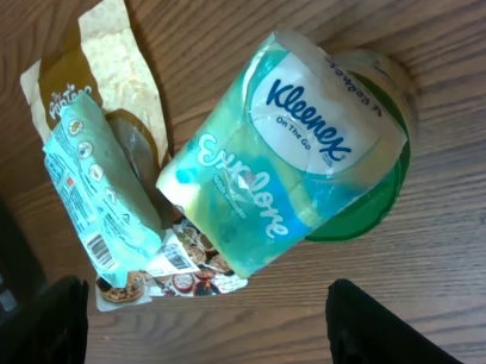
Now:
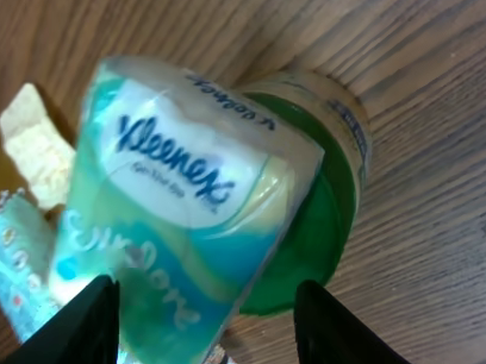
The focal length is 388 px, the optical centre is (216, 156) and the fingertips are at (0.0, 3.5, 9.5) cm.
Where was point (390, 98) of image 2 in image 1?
[446, 96]
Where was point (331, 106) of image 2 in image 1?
[405, 96]
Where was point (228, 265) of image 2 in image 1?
[322, 202]
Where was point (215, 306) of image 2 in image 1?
[300, 227]
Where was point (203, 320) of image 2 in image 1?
[288, 235]
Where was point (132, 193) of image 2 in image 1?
[268, 136]
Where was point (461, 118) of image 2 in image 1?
out of view
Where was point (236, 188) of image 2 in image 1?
[351, 153]
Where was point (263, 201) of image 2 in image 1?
[367, 167]
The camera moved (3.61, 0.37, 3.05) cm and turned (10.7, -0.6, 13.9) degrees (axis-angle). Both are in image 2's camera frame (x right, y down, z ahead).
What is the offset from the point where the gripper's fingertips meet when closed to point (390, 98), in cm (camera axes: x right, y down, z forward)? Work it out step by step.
Match in image 1: (446, 96)
Lens distortion: small
With the camera's turn undone = (446, 96) rotated by (-10.7, 0.6, -13.9) degrees = (434, 115)
Parallax in x = 434 - 390 = 44 px
Pixels from centre = 434 - 216 = 218 px
Depth = (focal length * move right - pixels from centre * move ahead) / parallax = (388 * 3.61 - 218 * 3.05) / 44 = (1400.68 - 664.9) / 44 = 735.78 / 44 = 16.7 cm
Right of the camera = (x - centre x) * depth / focal length = (390 - 216) * 16.7 / 388 = 7.5 cm
Down from the camera = (y - centre y) * depth / focal length = (98 - 156) * 16.7 / 388 = -2.5 cm
Offset = (right, down, depth) - fingertips = (7.5, -2.5, 16.7) - (0.0, 3.5, 9.5) = (7.5, -6.0, 7.2) cm
Between the fingers? no
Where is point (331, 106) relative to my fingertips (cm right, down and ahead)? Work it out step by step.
Match in image 1: (405, 96)
Lens distortion: small
With the camera's turn undone = (405, 96) rotated by (-10.7, 0.6, -13.9) degrees = (395, 125)
Parallax in x = 395 - 331 = 64 px
Pixels from centre = 395 - 216 = 179 px
Depth = (focal length * move right - pixels from centre * move ahead) / parallax = (388 * 3.61 - 179 * 3.05) / 64 = (1400.68 - 545.95) / 64 = 854.73 / 64 = 13.4 cm
Right of the camera = (x - centre x) * depth / focal length = (331 - 216) * 13.4 / 388 = 4.0 cm
Down from the camera = (y - centre y) * depth / focal length = (106 - 156) * 13.4 / 388 = -1.7 cm
Offset = (right, down, depth) - fingertips = (4.0, -1.7, 13.4) - (0.0, 3.5, 9.5) = (4.0, -5.2, 3.9) cm
Between the fingers? no
